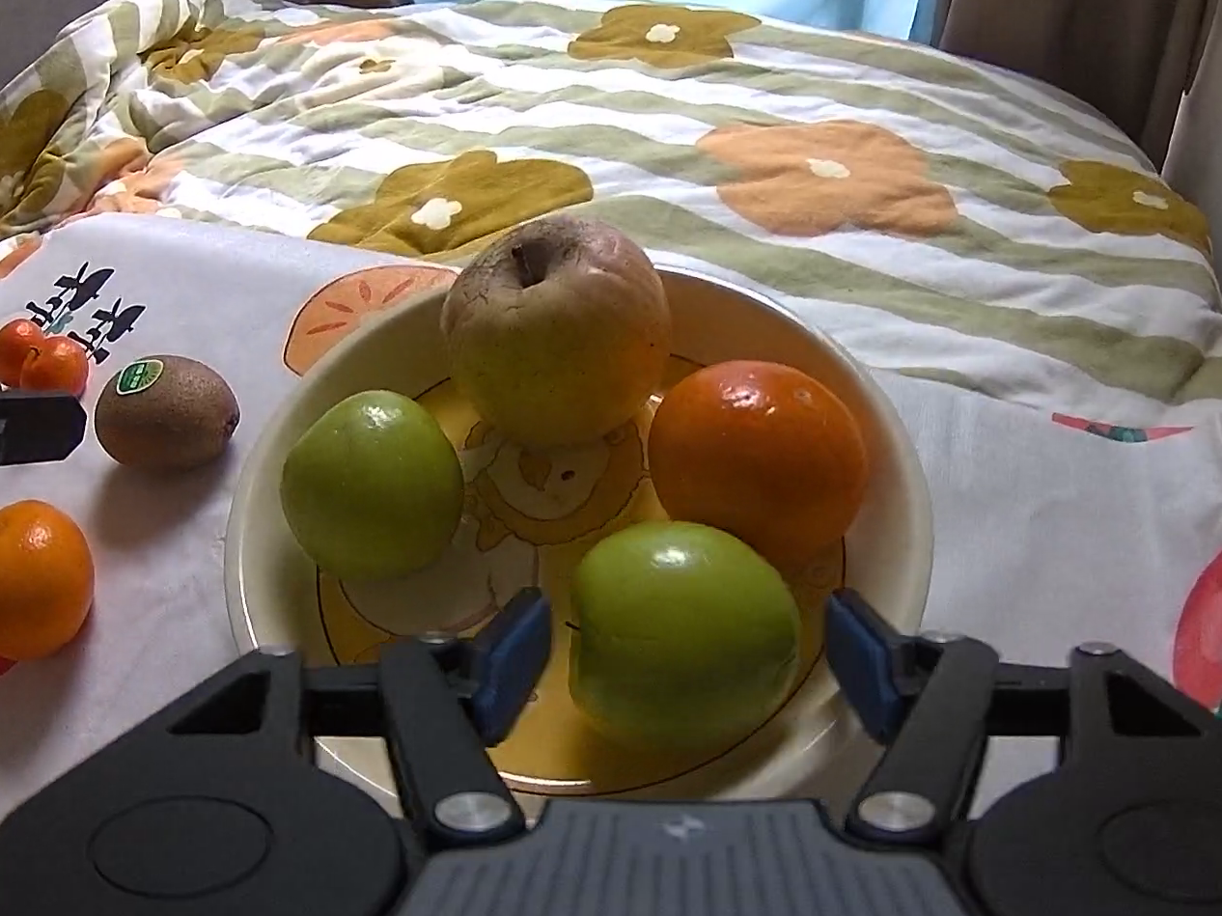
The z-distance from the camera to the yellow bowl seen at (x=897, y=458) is 20.1 cm.
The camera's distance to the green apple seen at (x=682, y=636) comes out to 12.3 cm.
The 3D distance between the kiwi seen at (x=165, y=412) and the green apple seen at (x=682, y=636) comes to 21.1 cm.
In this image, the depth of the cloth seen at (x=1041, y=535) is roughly 22.4 cm.
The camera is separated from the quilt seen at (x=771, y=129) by 79.4 cm.
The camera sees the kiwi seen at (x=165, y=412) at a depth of 21.1 cm.
